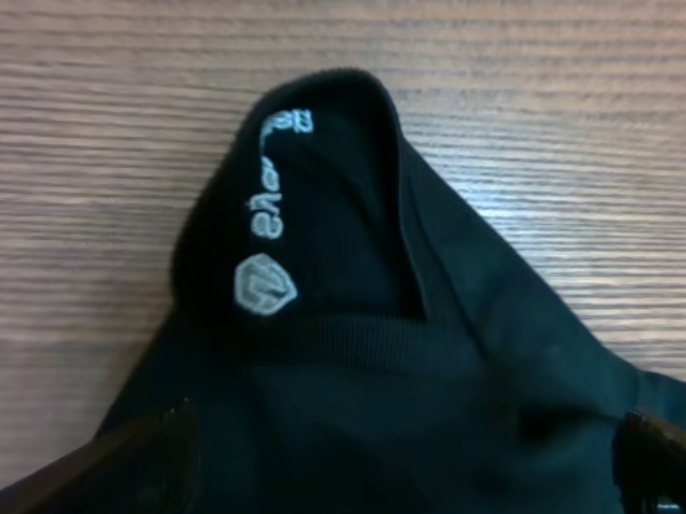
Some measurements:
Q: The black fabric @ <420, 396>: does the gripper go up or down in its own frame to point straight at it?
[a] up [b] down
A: b
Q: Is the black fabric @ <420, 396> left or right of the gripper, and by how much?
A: Right: 4 millimeters
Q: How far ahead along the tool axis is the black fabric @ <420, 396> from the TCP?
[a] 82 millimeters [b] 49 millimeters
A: b
